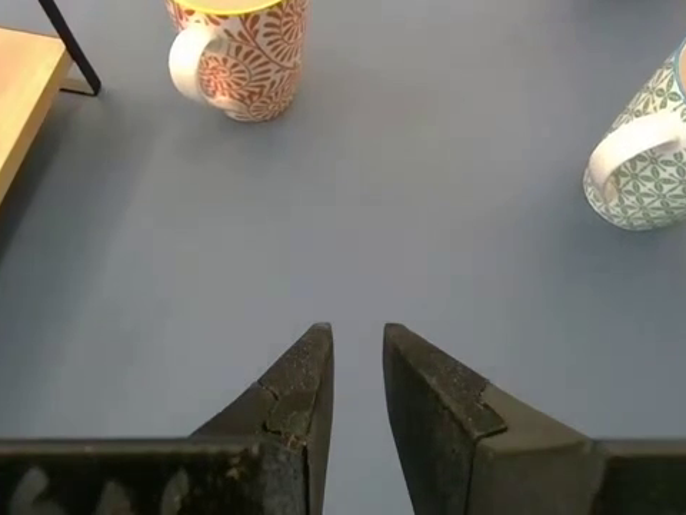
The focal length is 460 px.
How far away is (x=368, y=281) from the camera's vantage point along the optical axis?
0.996ft

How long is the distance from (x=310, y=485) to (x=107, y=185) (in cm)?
31.1

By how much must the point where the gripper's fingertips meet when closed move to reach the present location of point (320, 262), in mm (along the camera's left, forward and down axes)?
(19, 196, -17)

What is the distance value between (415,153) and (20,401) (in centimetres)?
30.2

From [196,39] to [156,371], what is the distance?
191 millimetres

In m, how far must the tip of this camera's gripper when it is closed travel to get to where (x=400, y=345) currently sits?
0.02

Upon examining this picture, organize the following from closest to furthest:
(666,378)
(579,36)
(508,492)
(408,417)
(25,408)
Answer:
(508,492) → (408,417) → (25,408) → (666,378) → (579,36)

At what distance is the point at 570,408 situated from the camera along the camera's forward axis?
28.5 cm

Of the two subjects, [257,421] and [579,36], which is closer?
[257,421]

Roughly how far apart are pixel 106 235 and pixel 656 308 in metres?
0.37

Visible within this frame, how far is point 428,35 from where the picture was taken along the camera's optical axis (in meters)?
0.38

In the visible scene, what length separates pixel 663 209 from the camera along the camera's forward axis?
0.29 meters

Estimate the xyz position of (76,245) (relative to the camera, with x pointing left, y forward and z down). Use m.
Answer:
(0.178, 0.297, -0.008)

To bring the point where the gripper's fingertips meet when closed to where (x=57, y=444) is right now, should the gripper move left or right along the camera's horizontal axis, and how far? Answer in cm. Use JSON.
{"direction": "left", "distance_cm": 2.6}

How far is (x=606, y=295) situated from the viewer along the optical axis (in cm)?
31.2

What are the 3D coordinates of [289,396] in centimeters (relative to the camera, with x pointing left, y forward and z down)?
(0.8, 6.9, 2.1)

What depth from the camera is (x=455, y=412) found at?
6.6 centimetres

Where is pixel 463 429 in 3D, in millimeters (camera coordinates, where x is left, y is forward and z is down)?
(-16, 62, 23)

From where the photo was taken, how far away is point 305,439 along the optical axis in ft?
0.19

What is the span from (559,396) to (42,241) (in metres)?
0.35

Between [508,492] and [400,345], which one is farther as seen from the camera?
[400,345]

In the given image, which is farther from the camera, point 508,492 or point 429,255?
point 429,255

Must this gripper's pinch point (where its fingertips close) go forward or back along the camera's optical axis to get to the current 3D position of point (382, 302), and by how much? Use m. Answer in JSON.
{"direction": "forward", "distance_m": 0.189}

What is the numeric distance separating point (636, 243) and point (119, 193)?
359 millimetres

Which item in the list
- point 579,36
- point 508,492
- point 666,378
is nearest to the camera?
point 508,492

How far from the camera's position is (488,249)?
1.043 ft

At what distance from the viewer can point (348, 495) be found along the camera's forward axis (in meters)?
0.26
